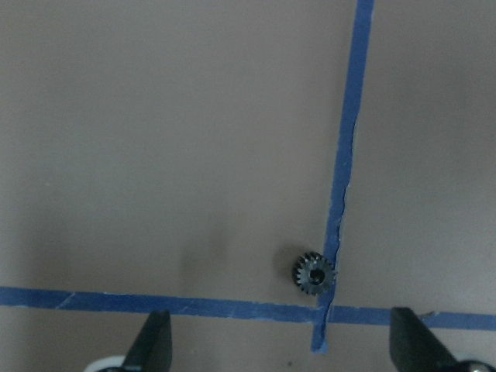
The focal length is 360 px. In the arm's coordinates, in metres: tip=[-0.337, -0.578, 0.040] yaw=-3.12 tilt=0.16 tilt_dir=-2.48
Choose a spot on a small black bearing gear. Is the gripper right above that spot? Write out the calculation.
Small black bearing gear: at (314, 274)
Where the gripper would land: (264, 289)
Offset right in the image ≈ 0.027 m
Offset up in the image ≈ 0.007 m
Image right, in the arm's axes = (cos(yaw), sin(yaw)) = (cos(-3.12), sin(-3.12)) = (-1.000, -0.022)
Image up, in the arm's axes = (-sin(yaw), cos(yaw)) = (0.022, -1.000)
Move = offset right * image right + offset up * image up = 0.027 * (-1.000, -0.022) + 0.007 * (0.022, -1.000) = (-0.027, -0.008) m
Goal = tip + move = (-0.337, -0.578) + (-0.027, -0.008) = (-0.364, -0.586) m
Distance to move = sqrt((-0.027)^2 + (-0.008)^2) = 0.028 m
Lined up (within 0.02 m)? 0.028 >= 0.02, so no
